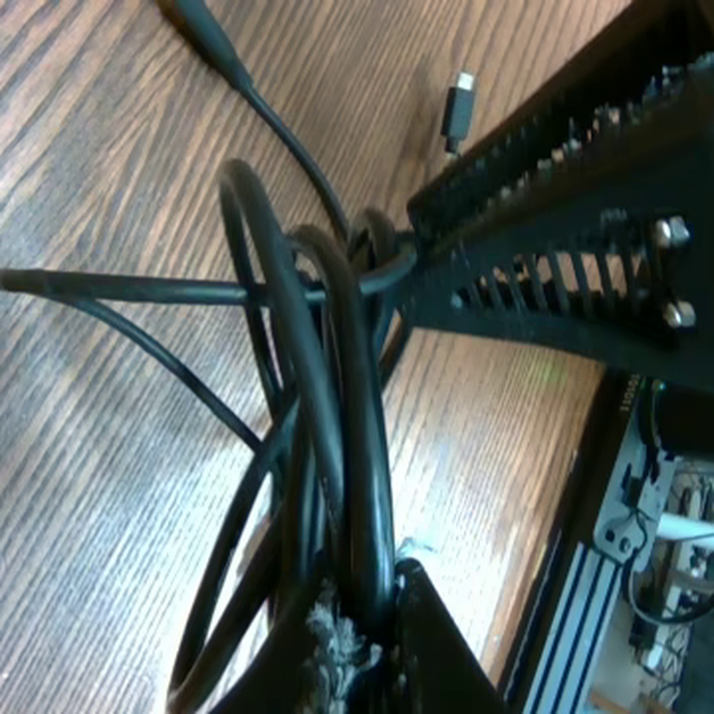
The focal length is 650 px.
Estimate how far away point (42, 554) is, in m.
0.199
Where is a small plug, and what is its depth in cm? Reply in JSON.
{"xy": [459, 116], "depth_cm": 28.4}
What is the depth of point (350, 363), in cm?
8.6
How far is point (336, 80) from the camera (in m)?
0.258
